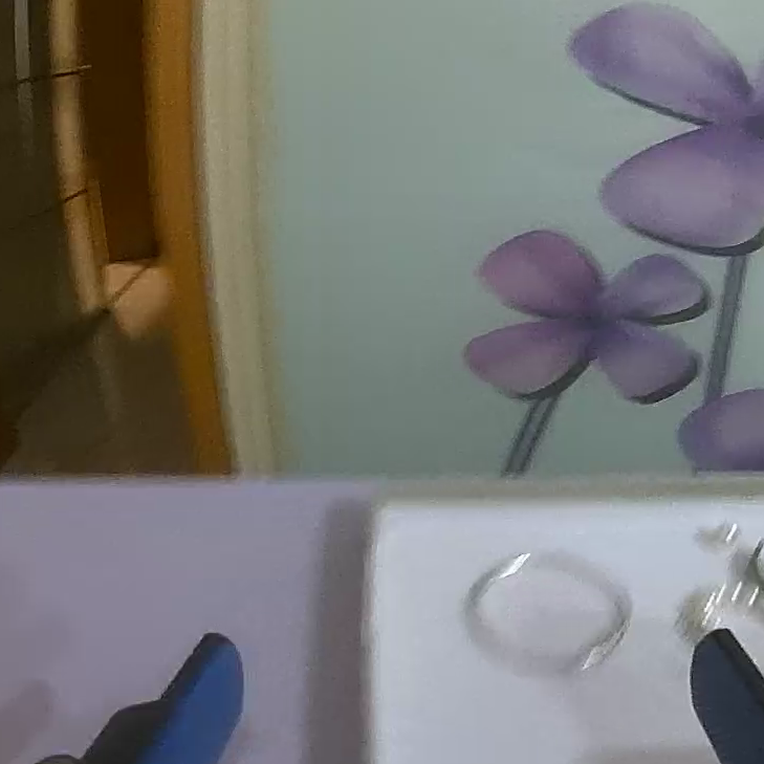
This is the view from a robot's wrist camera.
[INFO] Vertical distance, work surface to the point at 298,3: 29cm
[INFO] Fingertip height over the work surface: 13cm
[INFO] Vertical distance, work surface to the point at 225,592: 0cm
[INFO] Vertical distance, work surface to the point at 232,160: 13cm
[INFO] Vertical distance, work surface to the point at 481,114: 18cm
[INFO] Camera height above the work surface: 23cm
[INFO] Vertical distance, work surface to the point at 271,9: 28cm
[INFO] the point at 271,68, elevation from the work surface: 22cm
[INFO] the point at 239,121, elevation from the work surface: 17cm
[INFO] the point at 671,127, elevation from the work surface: 19cm
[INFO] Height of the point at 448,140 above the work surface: 15cm
